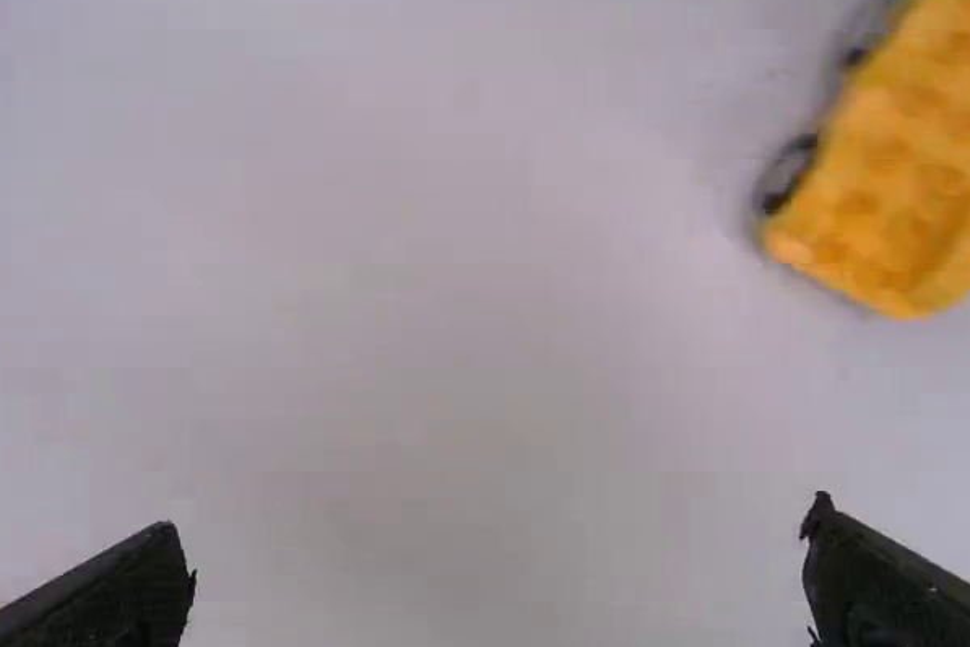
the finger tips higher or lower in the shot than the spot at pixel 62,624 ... higher
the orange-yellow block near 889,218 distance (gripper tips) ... 6.1 in
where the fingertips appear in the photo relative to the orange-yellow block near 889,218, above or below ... below
